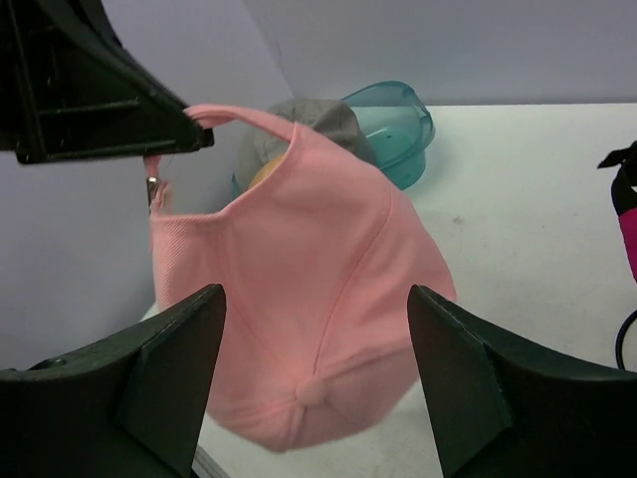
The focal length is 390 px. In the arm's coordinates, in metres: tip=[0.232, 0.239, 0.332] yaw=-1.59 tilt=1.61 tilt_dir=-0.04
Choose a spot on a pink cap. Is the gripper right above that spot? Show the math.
Pink cap: at (317, 254)
Going straight down, the gripper lands at: (406, 388)
Offset right in the image ≈ -0.018 m
Offset up in the image ≈ 0.053 m
Image right, in the arm's axes = (cos(yaw), sin(yaw)) = (cos(-1.59), sin(-1.59)) = (-0.019, -1.000)
Image up, in the arm's axes = (-sin(yaw), cos(yaw)) = (1.000, -0.019)
Move = offset right × image right + offset up × image up = -0.018 × (-0.019, -1.000) + 0.053 × (1.000, -0.019) = (0.053, 0.017) m
New position = tip + move = (0.232, 0.239) + (0.053, 0.017) = (0.285, 0.256) m
Length of the move = √(0.053² + 0.017²) = 0.056 m
Lined up (within 0.02 m)? 0.056 ≥ 0.02, so no
